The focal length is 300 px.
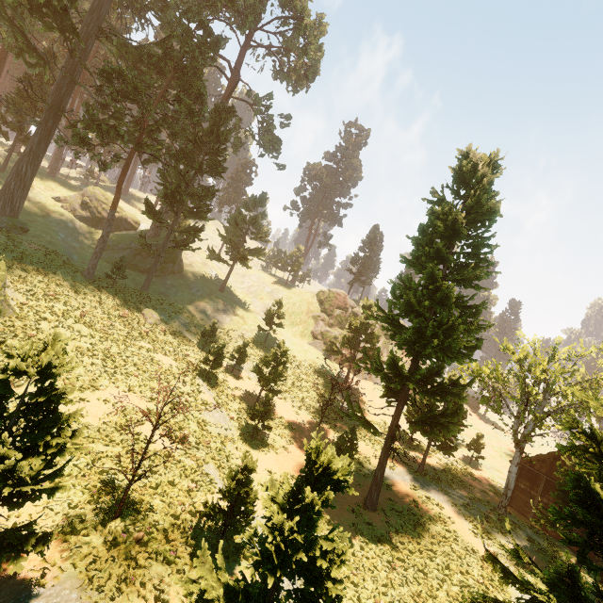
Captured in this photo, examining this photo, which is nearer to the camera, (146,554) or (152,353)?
(146,554)

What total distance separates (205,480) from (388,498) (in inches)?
513

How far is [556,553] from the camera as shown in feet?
64.6

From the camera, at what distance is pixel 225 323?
39812 mm

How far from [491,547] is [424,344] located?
1187 centimetres

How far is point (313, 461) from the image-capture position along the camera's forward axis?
688 centimetres

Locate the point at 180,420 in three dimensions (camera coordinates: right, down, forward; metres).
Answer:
(-7.50, 7.38, 18.67)

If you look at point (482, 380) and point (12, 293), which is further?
point (482, 380)

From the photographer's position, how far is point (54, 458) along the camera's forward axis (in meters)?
7.26

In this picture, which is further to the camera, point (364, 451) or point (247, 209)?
point (247, 209)

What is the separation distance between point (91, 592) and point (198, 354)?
22.7 metres

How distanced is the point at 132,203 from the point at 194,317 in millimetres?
42335

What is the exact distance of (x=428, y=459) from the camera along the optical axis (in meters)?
29.1

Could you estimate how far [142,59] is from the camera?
104 ft

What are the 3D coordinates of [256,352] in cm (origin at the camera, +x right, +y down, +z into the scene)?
(-539, 619, 3634)

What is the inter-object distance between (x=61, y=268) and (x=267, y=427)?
941 inches

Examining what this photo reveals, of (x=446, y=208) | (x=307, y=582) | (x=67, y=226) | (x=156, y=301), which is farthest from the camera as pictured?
(x=67, y=226)

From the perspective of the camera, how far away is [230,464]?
58.3 feet

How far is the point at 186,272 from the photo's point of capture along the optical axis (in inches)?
1844

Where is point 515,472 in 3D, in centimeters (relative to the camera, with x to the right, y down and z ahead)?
(1643, 1311, 2311)

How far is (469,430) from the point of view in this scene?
45906mm

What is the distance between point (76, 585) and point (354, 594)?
34.9ft

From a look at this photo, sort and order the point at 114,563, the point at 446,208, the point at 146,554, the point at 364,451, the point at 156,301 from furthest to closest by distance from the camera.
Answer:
the point at 156,301 > the point at 364,451 > the point at 446,208 > the point at 146,554 > the point at 114,563
